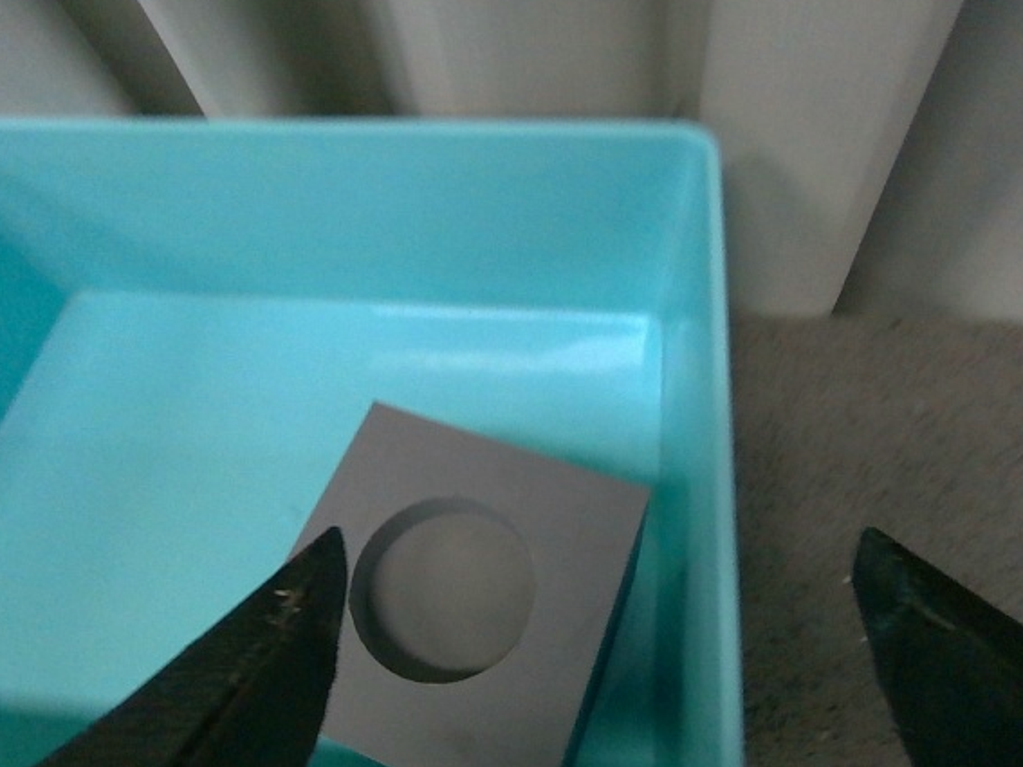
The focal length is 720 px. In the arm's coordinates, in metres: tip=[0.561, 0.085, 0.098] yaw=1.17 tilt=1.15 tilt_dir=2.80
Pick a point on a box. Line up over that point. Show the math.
Box: pixel (192, 300)
Where the gripper would land: (607, 749)
Error right in the image: about -0.194 m
Error up in the image: about 0.197 m
Image right, in the arm's axes = (cos(yaw), sin(yaw)) = (cos(1.17), sin(1.17)) = (0.390, 0.921)
Image up, in the arm's axes = (-sin(yaw), cos(yaw)) = (-0.921, 0.390)
Move = error right * image right + error up * image up = -0.194 * (0.390, 0.921) + 0.197 * (-0.921, 0.390) = (-0.257, -0.102) m
Target = tip + move = (0.561, 0.085) + (-0.257, -0.102) = (0.304, -0.017) m
Length of the move = sqrt((-0.257)^2 + (-0.102)^2) = 0.277 m
Lined up to begin with (within 0.02 m)? 0.277 >= 0.02, so no
